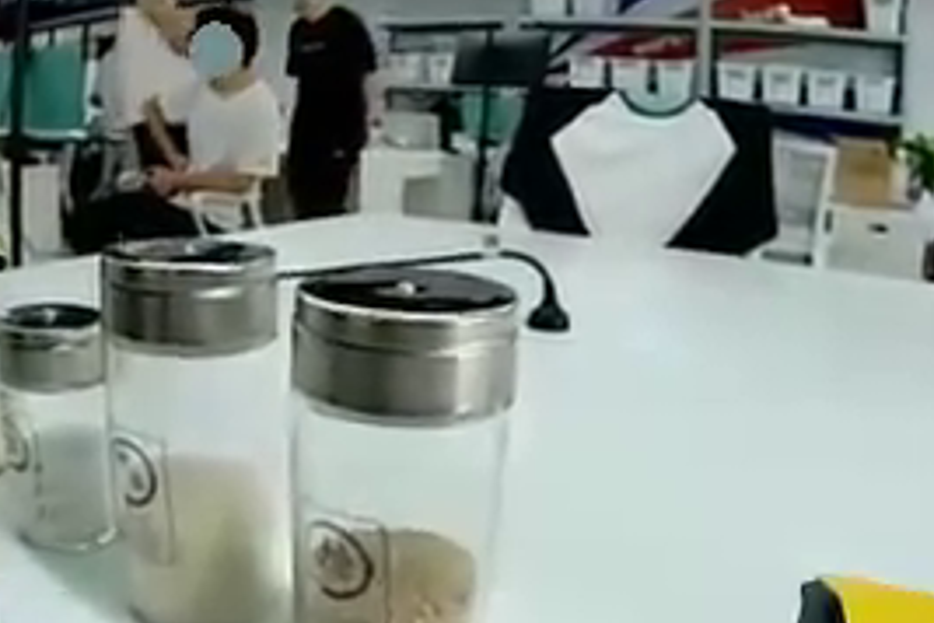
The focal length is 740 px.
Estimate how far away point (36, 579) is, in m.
0.226
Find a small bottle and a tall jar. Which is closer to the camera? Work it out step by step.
Small bottle: at (47, 341), depth ≈ 23.3 cm
Tall jar: at (407, 358), depth ≈ 15.2 cm
Comparison: 15.2 < 23.3
Answer: tall jar
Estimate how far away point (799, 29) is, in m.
4.138
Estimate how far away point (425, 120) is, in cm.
527.1
